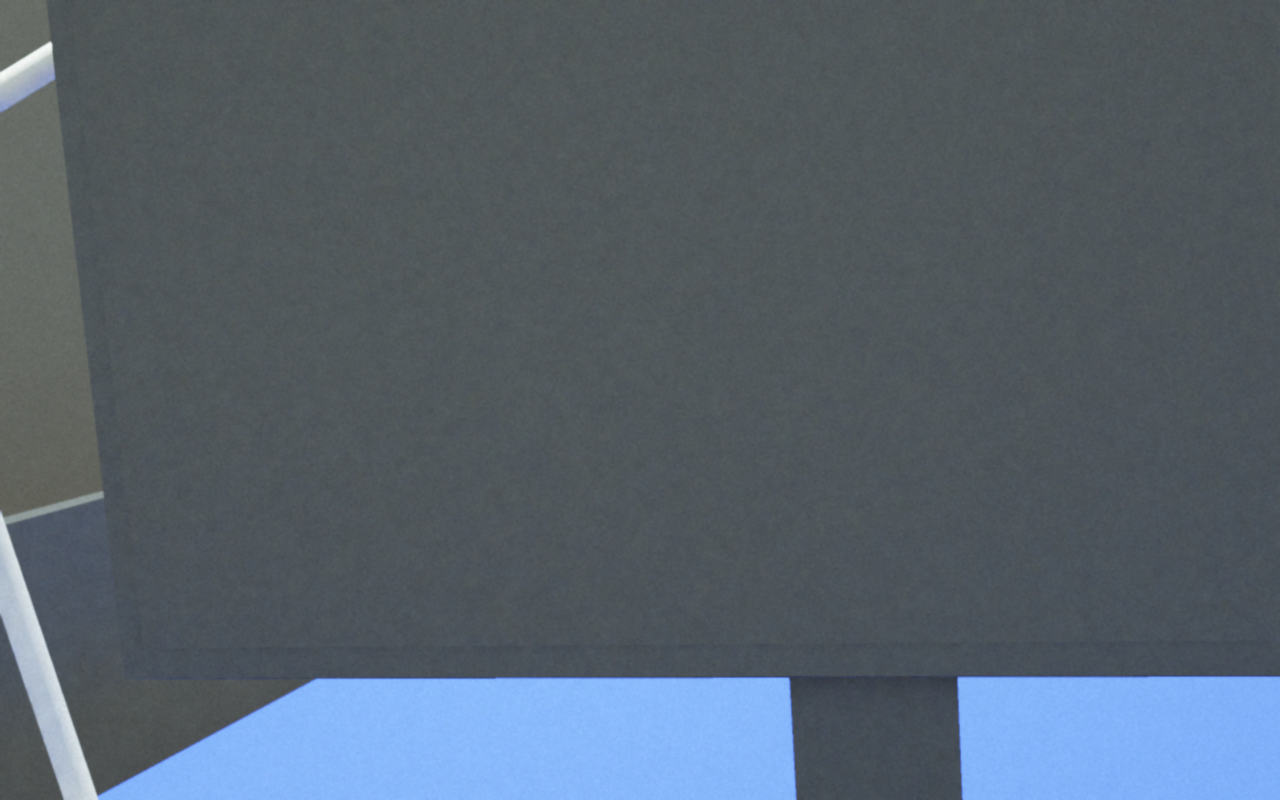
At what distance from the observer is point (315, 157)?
463mm

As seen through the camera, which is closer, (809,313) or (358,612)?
(809,313)

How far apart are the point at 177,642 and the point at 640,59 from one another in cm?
26.1

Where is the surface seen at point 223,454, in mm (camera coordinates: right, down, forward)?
(-144, 19, 484)

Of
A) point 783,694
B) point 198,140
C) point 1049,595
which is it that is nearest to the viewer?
point 1049,595

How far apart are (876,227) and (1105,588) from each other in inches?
5.21

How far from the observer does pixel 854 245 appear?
0.433 m

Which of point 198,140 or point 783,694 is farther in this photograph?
point 783,694

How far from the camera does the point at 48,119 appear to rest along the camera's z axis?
2.951 meters

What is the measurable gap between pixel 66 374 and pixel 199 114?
2.747 metres

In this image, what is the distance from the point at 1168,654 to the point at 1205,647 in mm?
11

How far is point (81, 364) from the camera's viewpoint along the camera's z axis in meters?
3.024

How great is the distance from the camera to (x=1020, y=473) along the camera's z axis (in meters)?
0.433

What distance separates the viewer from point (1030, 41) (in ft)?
1.362

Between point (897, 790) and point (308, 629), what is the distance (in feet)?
0.684

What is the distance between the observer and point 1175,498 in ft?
1.393

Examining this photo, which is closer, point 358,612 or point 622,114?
point 622,114

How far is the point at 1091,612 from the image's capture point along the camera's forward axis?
434 mm

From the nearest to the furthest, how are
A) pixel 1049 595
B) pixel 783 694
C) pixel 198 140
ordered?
pixel 1049 595, pixel 198 140, pixel 783 694

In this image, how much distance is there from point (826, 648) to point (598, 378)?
115 millimetres

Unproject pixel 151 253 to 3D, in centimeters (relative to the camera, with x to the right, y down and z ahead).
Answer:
(-16.8, -5.0, 47.9)

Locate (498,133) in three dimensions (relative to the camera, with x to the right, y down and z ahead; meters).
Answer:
(-0.046, -0.086, 0.450)

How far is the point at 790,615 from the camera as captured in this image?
1.485ft
